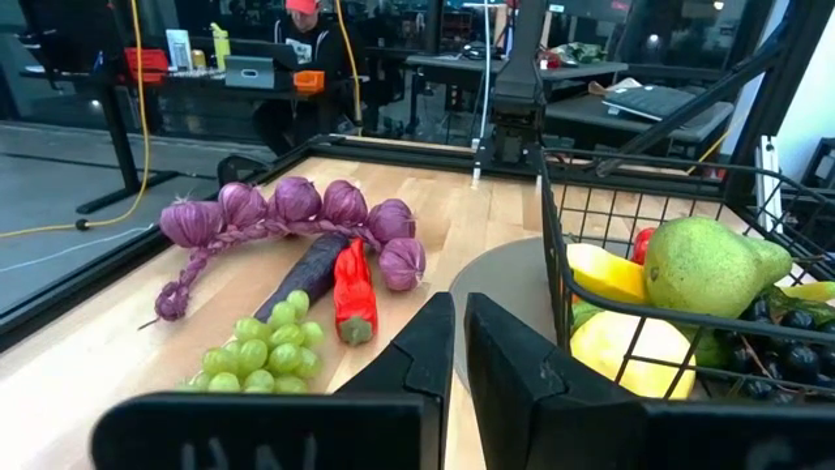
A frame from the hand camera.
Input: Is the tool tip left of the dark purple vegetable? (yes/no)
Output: no
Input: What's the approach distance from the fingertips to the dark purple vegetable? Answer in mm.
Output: 265 mm
